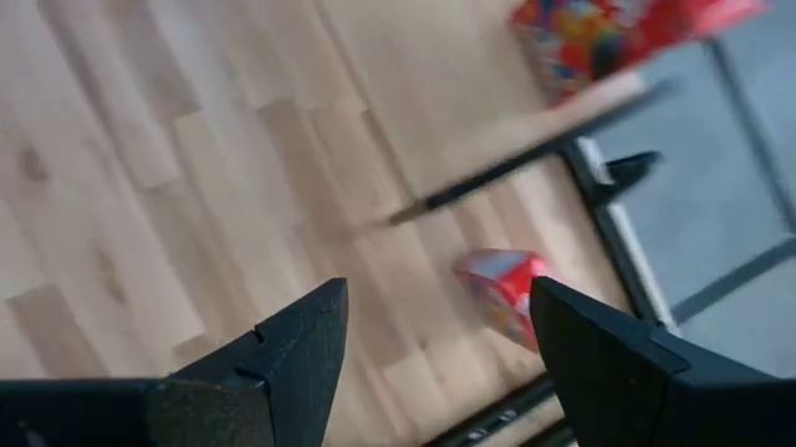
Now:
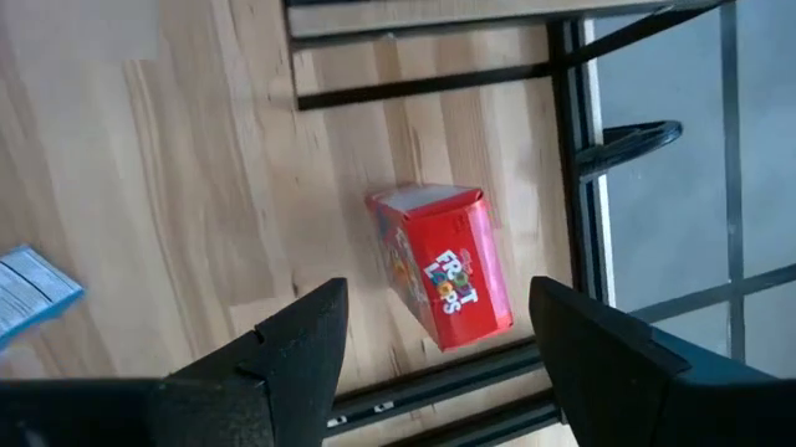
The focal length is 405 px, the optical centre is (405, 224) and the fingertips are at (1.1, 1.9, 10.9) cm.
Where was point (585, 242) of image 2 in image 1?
[619, 258]
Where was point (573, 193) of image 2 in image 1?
[599, 222]
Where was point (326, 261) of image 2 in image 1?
[436, 320]
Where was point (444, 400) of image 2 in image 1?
[545, 401]
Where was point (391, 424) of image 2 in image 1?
[516, 428]
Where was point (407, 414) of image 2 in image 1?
[524, 418]
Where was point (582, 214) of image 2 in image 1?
[610, 237]
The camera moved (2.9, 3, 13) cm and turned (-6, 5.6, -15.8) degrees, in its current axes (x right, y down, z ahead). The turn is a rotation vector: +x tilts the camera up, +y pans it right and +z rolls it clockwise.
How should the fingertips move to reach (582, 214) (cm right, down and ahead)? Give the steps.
Same point in image 1: (610, 237)
Lens distortion: small
Corrected for the turn = (610, 237) rotated by (6, -5.6, 15.8) degrees = (557, 243)
Disparity in y = 243 - 214 = 29 px
Pixels from centre = 243 - 224 = 19 px
Depth = (focal length · move down - pixels from centre · move ahead) / disparity = (405 · 3 - 19 · 13) / 29 = (1215 - 247) / 29 = 968 / 29 = 33.4 cm
Right of the camera = (x - centre x) · depth / focal length = (582 - 405) · 33.4 / 405 = 14.6 cm
Down from the camera = (y - centre y) · depth / focal length = (214 - 224) · 33.4 / 405 = -0.8 cm
From the fingertips = (right, down, depth) - fingertips = (14.6, -0.8, 33.4) - (1.1, 1.9, 10.9) = (13.5, -2.7, 22.5) cm
Would the fingertips close on that exact spot? no
